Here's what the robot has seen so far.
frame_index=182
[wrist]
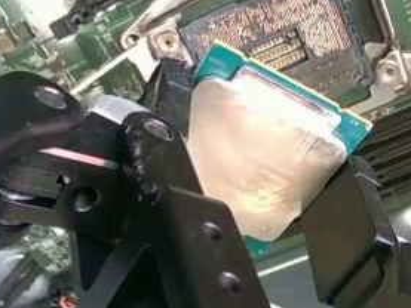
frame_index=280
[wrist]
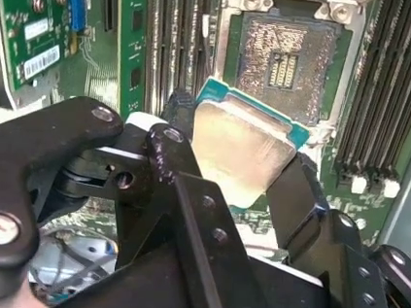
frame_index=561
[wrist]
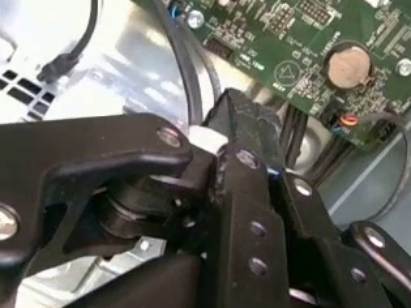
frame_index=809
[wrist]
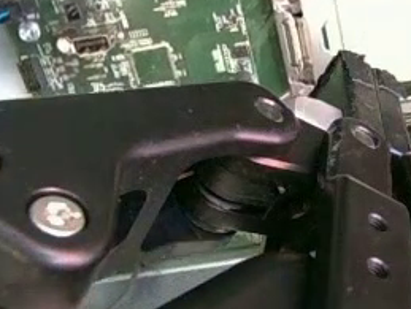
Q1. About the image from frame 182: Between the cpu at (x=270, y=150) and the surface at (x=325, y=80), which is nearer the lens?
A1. The cpu at (x=270, y=150).

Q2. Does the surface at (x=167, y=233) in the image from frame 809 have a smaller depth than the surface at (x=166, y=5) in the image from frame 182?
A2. Yep.

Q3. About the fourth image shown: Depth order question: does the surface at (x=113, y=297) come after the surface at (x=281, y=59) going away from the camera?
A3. Yep.

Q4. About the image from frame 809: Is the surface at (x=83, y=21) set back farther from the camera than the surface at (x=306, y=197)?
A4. Yep.

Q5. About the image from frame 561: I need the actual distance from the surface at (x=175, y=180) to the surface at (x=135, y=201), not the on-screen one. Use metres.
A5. Approx. 0.010 meters.

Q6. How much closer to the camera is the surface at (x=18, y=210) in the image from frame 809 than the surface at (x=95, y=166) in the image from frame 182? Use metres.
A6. 0.034 meters.

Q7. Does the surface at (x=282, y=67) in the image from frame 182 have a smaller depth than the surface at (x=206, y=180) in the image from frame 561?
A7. Nope.

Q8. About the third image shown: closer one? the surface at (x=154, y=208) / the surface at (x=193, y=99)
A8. The surface at (x=154, y=208).

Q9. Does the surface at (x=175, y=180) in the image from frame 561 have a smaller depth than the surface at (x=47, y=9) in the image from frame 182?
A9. Yep.

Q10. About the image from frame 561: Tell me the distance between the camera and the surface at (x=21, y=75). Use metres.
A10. Approx. 0.255 meters.

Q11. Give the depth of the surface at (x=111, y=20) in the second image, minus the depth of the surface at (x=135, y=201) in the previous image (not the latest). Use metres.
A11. 0.100 meters.

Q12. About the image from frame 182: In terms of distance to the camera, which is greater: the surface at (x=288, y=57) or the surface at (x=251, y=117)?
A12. The surface at (x=288, y=57).

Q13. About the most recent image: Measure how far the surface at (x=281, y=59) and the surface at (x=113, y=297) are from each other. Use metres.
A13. Approx. 0.125 meters.

